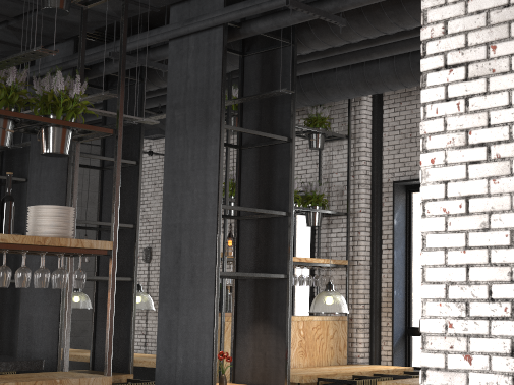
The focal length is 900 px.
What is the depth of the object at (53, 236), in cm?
675.4
